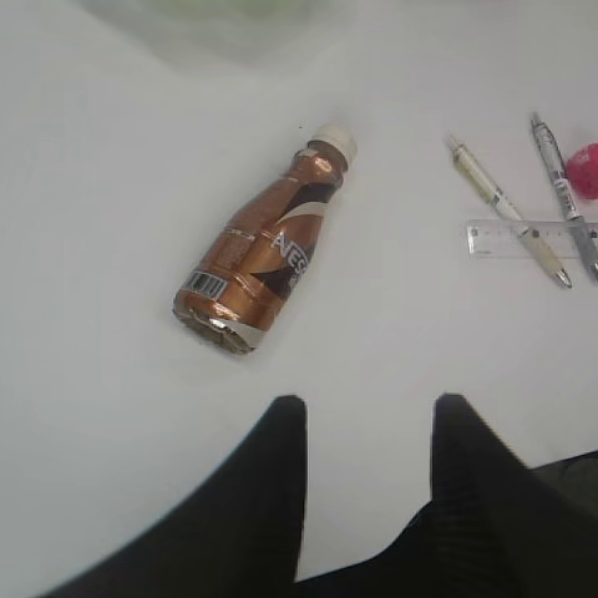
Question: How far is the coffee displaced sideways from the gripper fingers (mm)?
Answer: left 60 mm

